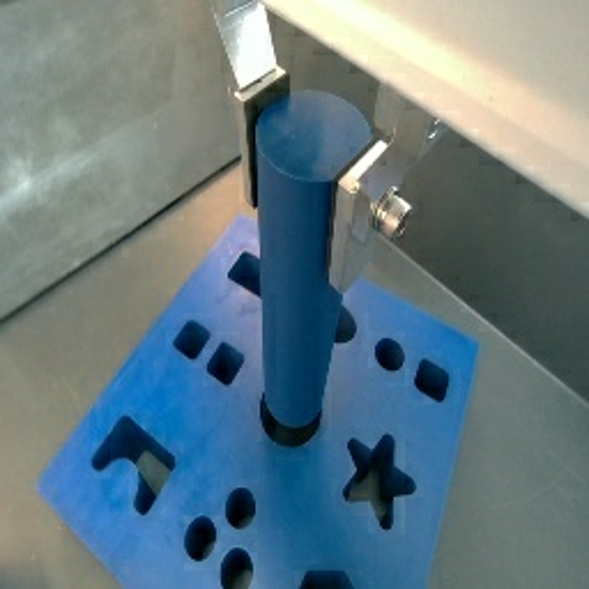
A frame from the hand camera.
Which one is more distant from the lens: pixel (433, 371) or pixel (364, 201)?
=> pixel (433, 371)
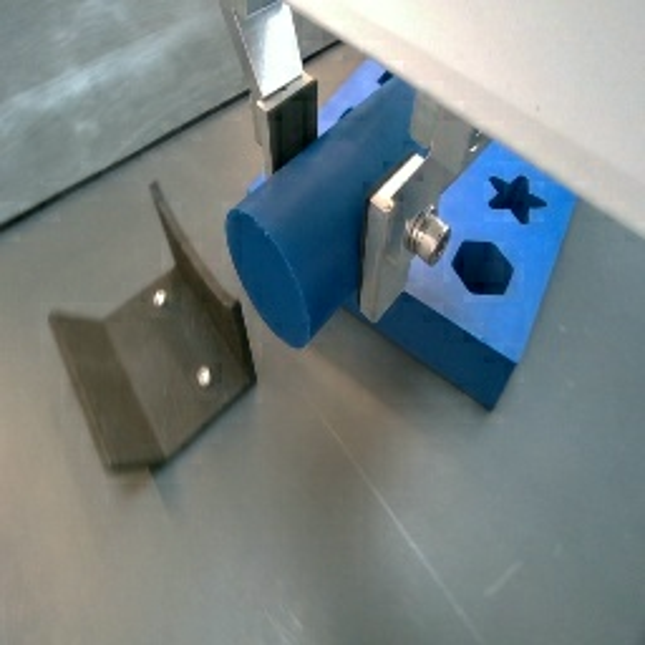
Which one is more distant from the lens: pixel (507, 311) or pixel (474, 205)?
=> pixel (474, 205)
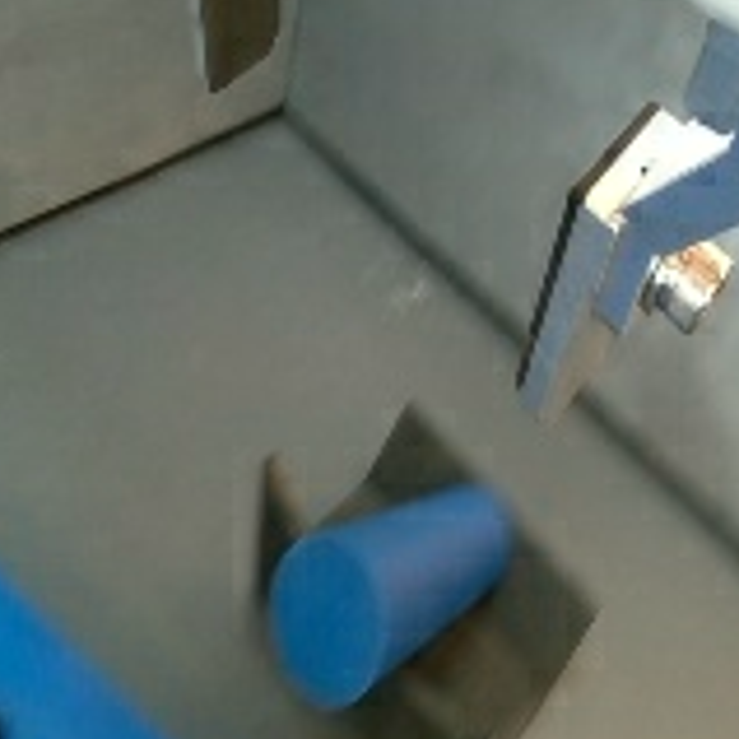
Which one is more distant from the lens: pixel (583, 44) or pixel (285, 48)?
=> pixel (285, 48)
